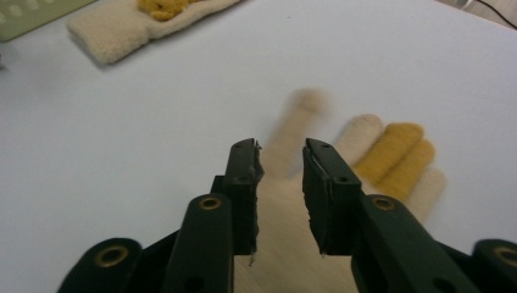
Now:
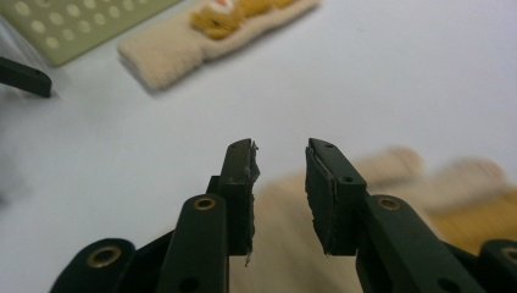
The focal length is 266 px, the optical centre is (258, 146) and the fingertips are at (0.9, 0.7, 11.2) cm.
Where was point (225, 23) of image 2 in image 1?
[167, 6]
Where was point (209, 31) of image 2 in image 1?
[153, 12]
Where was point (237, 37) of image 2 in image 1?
[179, 19]
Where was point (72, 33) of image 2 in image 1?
[20, 9]
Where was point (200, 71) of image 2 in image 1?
[146, 48]
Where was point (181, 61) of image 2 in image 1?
[127, 39]
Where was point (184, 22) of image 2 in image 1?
[131, 4]
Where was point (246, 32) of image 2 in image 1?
[188, 15]
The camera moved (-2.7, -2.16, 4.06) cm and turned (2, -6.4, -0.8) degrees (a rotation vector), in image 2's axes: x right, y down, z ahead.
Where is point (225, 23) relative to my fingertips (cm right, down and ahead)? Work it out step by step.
Same point in image 1: (167, 6)
Lens distortion: small
With the camera's turn undone = (167, 6) rotated by (-2, 6.4, 0.8) degrees = (202, 21)
Shift in x = 202 - 225 = -23 px
Pixels from centre = 202 - 258 = -56 px
Depth = (focal length × move right - pixels from centre × move ahead) / shift = (266 × (-2.7) - (-56) × 4.06) / (-23) = (-718.2 - (-227.36)) / (-23) = -490.84 / (-23) = 21.3 cm
Right of the camera = (x - centre x) × depth / focal length = (225 - 258) × 21.3 / 266 = -2.6 cm
Down from the camera = (y - centre y) × depth / focal length = (23 - 146) × 21.3 / 266 = -9.8 cm
From the fingertips = (right, down, depth) - fingertips = (-2.6, -9.8, 21.3) - (0.9, 0.7, 11.2) = (-3.5, -10.5, 10.1) cm
Between the fingers? no
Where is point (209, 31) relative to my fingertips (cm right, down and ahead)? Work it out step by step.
Same point in image 1: (153, 12)
Lens distortion: small
With the camera's turn undone = (153, 12) rotated by (-2, 6.4, 0.8) degrees = (189, 27)
Shift in x = 189 - 209 = -20 px
Pixels from centre = 189 - 258 = -69 px
Depth = (focal length × move right - pixels from centre × move ahead) / shift = (266 × (-2.7) - (-69) × 4.06) / (-20) = (-718.2 - (-280.14)) / (-20) = -438.06 / (-20) = 21.9 cm
Right of the camera = (x - centre x) × depth / focal length = (209 - 258) × 21.9 / 266 = -4.0 cm
Down from the camera = (y - centre y) × depth / focal length = (31 - 146) × 21.9 / 266 = -9.5 cm
From the fingertips = (right, down, depth) - fingertips = (-4.0, -9.5, 21.9) - (0.9, 0.7, 11.2) = (-4.9, -10.2, 10.7) cm
Between the fingers? no
